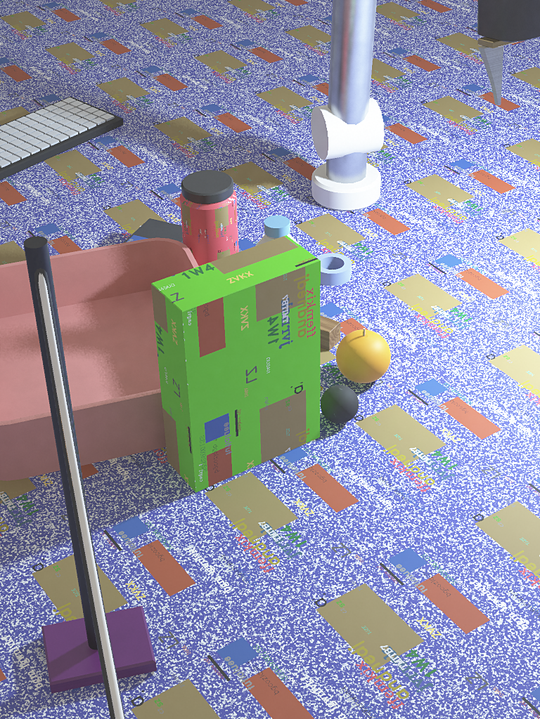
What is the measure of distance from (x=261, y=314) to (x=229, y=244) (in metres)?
0.352

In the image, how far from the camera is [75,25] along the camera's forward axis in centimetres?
235.9

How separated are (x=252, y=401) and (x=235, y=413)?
2.1 cm

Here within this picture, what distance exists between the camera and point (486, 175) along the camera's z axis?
1.842 metres

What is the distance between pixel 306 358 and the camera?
1289 millimetres

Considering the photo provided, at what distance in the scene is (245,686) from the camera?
3.587 feet

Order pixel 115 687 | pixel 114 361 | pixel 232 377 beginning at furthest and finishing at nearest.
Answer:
pixel 114 361 → pixel 232 377 → pixel 115 687

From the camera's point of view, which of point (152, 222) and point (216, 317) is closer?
point (216, 317)

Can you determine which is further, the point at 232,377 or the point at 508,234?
the point at 508,234

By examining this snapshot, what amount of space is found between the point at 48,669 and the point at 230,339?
353mm

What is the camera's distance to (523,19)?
3.733 ft

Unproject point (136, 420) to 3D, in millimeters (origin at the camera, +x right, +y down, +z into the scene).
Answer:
(-143, 65, 1324)

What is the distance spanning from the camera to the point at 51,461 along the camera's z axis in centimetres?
132.0

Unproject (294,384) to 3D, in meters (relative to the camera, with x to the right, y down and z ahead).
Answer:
(0.025, 0.026, 1.298)

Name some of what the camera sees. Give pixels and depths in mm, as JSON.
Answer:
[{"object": "jar", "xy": [209, 215], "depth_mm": 1519}]

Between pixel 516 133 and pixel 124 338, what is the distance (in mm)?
786

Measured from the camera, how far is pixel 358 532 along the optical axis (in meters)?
1.245

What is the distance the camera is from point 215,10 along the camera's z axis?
240.8 centimetres
